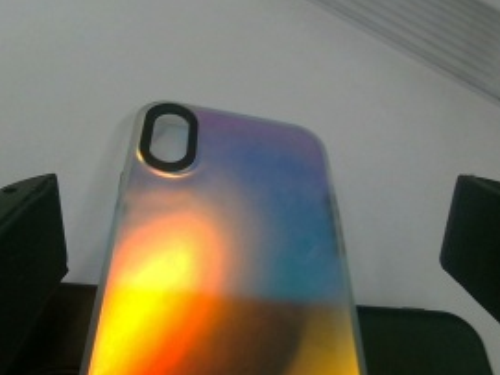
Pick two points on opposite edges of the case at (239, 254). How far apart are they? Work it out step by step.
Actual span ≈ 7.3 cm
Endpoints: (107, 254), (344, 254)
Span in pixels = 344 - 107 = 237 px
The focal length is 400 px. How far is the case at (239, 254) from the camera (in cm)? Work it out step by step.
Depth = focal length * actual span / span in pixels = 400 * 7.3 / 237 = 12.3 cm
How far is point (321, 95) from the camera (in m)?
0.186
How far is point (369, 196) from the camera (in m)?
0.163
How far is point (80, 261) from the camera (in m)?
0.124
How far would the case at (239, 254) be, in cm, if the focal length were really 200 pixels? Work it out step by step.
Depth = focal length * actual span / span in pixels = 200 * 7.3 / 237 = 6.2 cm
